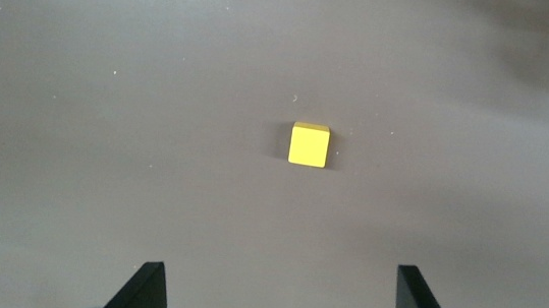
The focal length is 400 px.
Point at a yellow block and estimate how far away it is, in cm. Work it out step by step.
Location: (310, 139)
Edge pixels: (306, 165), (312, 124)
Size in the image = √((312 - 306)² + (165 - 124)²) = 41 px
Actual size ≈ 5.8 cm
Depth = focal length · actual size / size in the image = 400 · 5.8 / 41 = 56.6 cm
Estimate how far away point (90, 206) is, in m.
0.614
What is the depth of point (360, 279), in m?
0.611
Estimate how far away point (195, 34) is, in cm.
55.8
